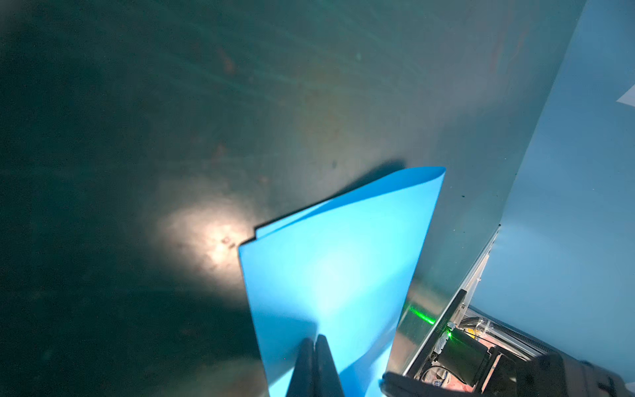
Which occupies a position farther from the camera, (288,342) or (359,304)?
(359,304)

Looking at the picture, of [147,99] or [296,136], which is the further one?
[296,136]

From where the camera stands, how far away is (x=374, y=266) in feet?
0.360

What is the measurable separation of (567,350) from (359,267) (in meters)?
0.782

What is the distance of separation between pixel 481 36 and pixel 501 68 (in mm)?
53

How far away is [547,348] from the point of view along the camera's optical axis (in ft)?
1.830

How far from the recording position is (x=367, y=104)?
68mm

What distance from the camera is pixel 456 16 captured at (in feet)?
0.274

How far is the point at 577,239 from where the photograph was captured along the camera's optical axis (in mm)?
410

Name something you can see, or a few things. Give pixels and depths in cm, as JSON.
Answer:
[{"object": "soft rounded bend", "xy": [437, 175], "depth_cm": 10.1}]

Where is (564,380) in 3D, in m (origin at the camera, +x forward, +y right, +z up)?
(0.117, 0.132, -0.085)

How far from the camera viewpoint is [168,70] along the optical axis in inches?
1.42

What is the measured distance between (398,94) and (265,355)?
0.318ft

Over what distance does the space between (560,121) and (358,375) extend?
1.541 feet

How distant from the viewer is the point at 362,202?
0.081m

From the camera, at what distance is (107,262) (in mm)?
39

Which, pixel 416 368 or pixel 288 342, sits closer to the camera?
pixel 288 342

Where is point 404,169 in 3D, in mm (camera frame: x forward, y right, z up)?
(99, 40, 16)
